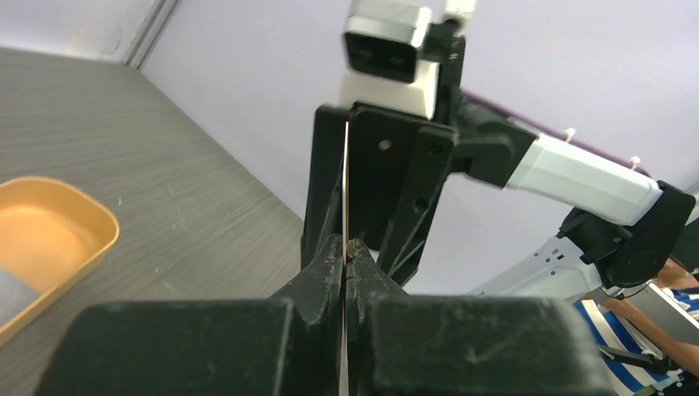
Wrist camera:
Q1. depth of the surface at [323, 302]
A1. 3 in

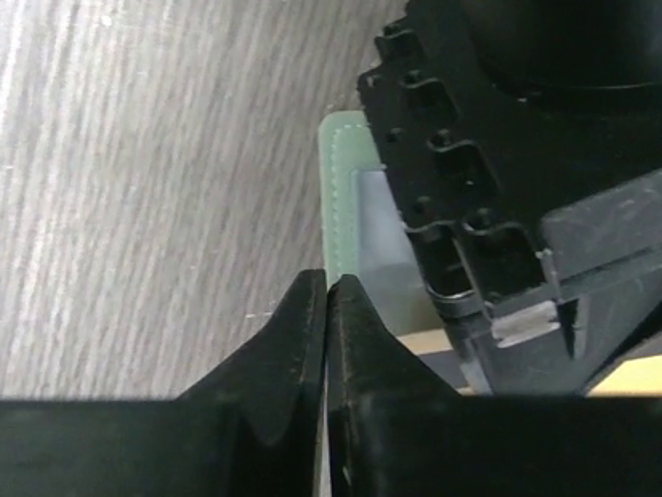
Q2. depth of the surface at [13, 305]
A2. 7 in

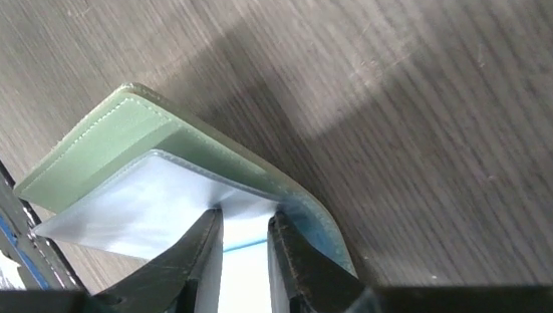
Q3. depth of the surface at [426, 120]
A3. 4 in

